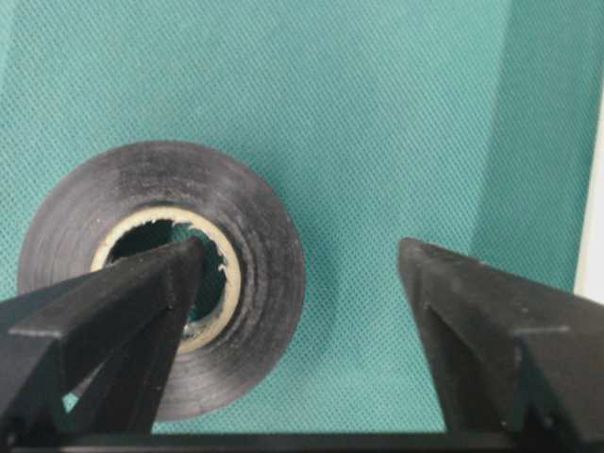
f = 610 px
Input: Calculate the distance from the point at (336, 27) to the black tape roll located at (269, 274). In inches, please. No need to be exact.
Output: 3
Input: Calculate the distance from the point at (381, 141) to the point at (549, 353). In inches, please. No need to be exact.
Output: 4
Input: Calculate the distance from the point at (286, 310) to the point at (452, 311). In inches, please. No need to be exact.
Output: 2
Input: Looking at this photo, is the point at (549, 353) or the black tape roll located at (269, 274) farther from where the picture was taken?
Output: black tape roll located at (269, 274)
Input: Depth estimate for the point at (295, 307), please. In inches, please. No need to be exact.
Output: 6
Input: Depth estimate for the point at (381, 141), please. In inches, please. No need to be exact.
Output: 7
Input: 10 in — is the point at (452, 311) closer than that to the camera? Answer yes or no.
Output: Yes
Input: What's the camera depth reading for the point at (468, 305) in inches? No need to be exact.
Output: 4
